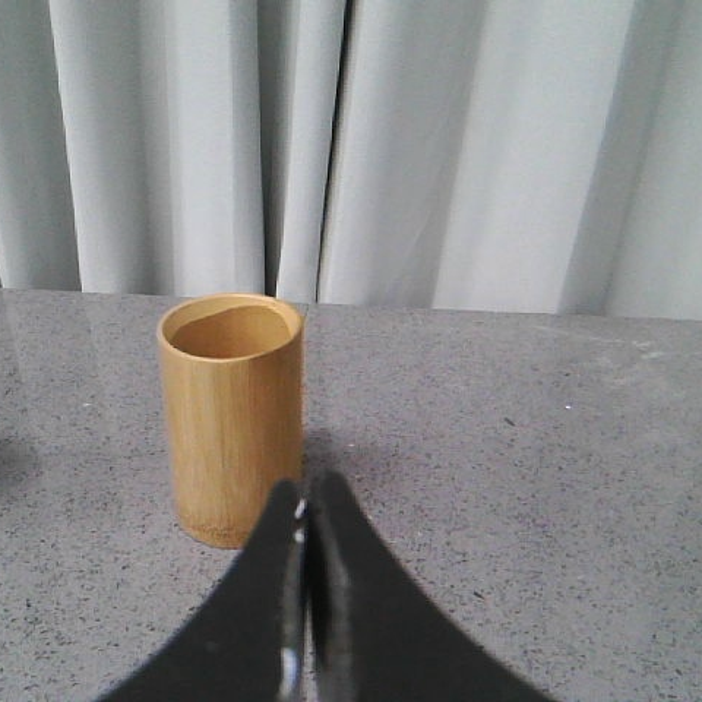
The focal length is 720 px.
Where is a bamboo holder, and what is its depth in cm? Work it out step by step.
Pixel: (228, 347)
Edges: (230, 294), (230, 546)
Span in pixels = 546 - 294 = 252 px
True span ≈ 14.7 cm
Distance from the camera = focal length × true span / span in pixels = 720 × 14.7 / 252 = 42.0 cm
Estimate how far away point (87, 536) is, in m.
0.43
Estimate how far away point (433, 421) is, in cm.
54.0
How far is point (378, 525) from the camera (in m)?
0.44
